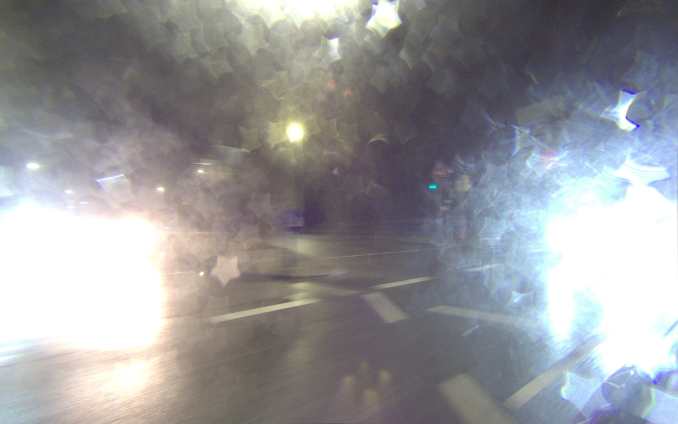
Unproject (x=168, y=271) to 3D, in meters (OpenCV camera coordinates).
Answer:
(-3.97, 1.46, 8.38)

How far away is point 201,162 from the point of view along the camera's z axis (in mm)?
10472

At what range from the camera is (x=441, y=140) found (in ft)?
122

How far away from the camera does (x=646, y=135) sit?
39.9 m

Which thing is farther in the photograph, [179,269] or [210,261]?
[210,261]

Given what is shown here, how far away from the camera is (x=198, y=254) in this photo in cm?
1170

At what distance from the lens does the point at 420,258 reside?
1005 centimetres

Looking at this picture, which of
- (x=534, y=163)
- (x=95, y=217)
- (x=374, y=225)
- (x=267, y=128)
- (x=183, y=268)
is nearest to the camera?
(x=267, y=128)

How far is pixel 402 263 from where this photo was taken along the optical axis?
358 inches

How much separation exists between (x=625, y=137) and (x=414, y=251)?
137 feet

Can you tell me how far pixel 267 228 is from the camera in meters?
8.40

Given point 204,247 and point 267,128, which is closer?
point 267,128

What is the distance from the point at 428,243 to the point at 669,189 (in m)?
35.0

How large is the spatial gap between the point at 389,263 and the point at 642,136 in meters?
46.2

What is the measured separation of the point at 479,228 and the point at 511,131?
10.9m

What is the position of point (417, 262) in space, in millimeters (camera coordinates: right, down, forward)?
(2203, 1377, 9238)

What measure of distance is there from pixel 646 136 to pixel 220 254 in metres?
49.6

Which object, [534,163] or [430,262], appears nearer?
[430,262]

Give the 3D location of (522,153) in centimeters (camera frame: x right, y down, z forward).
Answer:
(867, -242, 1616)

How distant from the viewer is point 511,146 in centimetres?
2964

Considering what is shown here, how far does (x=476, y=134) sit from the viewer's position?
105ft

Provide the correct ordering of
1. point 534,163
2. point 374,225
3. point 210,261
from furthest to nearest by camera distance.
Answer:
point 374,225, point 534,163, point 210,261

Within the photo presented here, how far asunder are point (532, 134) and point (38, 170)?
86929mm
